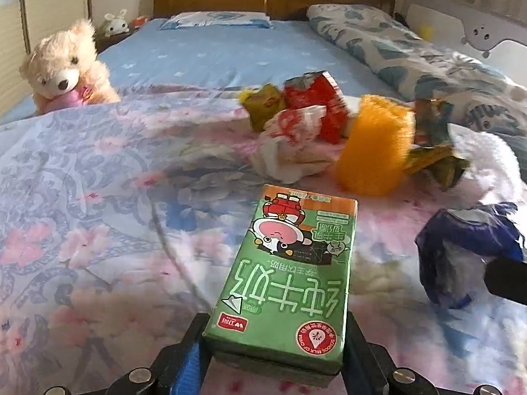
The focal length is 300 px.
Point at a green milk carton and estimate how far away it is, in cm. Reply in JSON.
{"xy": [289, 274], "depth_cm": 11.5}
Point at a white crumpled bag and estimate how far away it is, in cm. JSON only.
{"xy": [289, 143], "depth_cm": 22.6}
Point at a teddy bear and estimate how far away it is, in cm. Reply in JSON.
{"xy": [62, 67], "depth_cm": 32.4}
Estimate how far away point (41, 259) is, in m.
0.177
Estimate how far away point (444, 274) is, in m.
0.136
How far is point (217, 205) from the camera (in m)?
0.230
